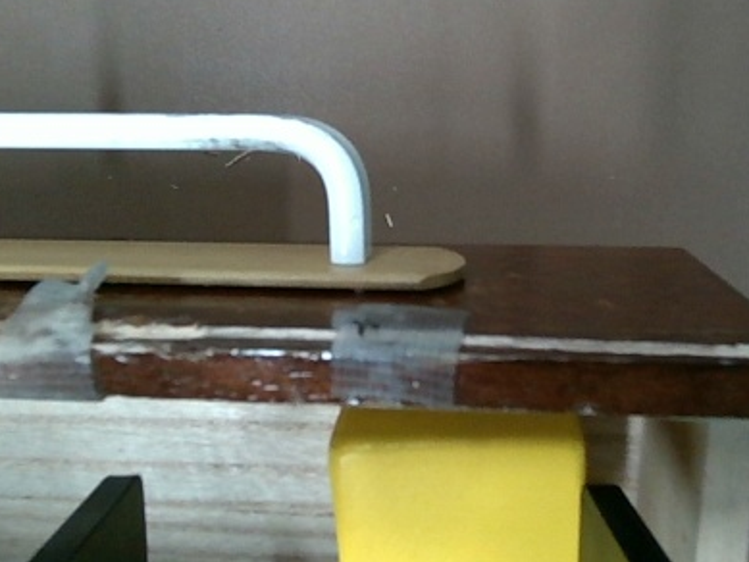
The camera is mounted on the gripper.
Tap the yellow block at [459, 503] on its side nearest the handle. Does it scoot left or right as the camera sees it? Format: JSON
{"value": "right"}
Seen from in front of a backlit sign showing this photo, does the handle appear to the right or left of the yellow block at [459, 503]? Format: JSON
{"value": "left"}
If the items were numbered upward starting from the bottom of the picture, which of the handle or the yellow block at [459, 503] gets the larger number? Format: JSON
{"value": "the handle"}
